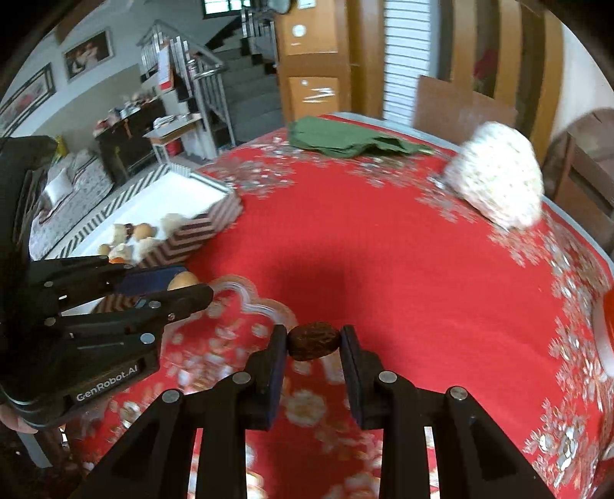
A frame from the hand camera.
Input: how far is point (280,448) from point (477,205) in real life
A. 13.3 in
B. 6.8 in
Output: A
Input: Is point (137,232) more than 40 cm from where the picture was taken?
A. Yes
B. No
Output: B
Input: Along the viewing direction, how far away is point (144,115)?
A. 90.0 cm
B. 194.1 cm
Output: B
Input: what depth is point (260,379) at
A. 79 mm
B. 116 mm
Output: A
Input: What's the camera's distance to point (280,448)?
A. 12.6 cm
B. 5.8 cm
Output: A
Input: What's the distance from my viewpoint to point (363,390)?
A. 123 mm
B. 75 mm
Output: B
